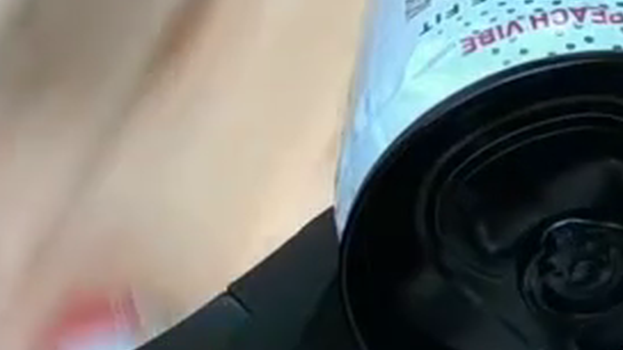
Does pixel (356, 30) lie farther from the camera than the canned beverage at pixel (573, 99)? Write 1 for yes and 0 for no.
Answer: 1
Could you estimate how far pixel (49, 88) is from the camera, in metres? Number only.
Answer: 0.353
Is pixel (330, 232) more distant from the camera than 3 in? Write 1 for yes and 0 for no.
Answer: 1
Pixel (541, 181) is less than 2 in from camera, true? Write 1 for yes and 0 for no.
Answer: 0
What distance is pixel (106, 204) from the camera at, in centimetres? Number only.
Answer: 37.1
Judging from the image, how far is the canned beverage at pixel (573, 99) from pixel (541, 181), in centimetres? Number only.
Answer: 1.1
